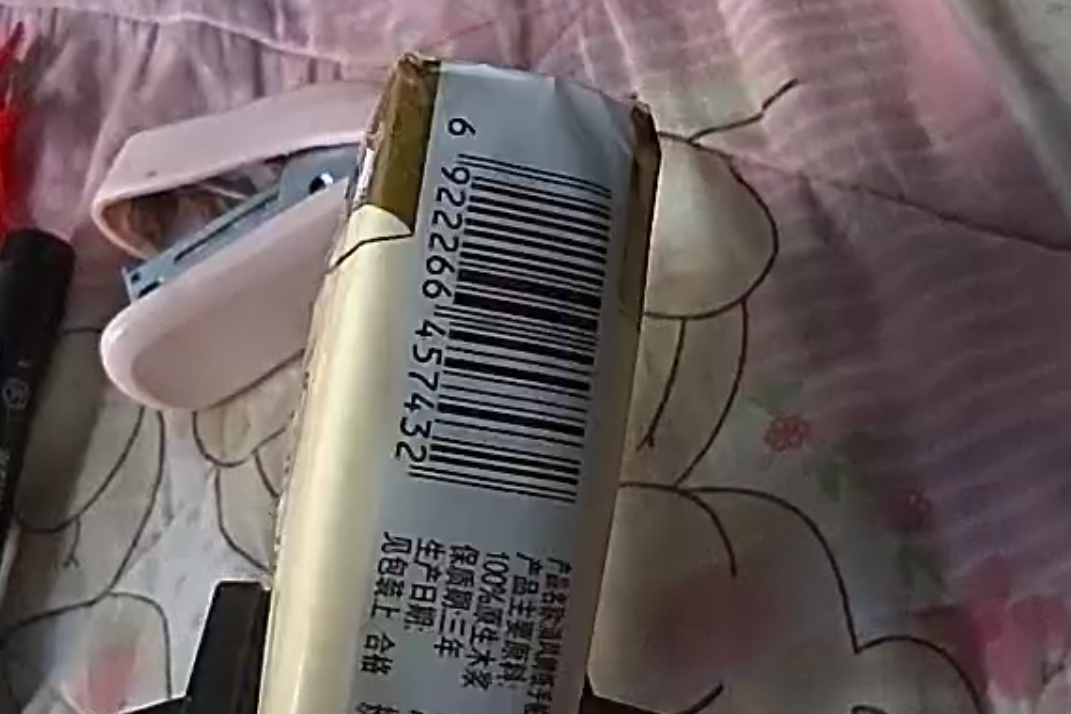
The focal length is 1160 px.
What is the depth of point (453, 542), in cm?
7.9
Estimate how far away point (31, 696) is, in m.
0.176
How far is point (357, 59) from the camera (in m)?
0.209
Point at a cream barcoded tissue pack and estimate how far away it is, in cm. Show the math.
Location: (457, 540)
Edges: (280, 524), (601, 575)
Apparent span = √((601 - 280)² + (575 - 524)²) = 325 px
Real span ≈ 2.3 cm
Depth = focal length · real span / apparent span = 1160 · 2.3 / 325 = 8.2 cm
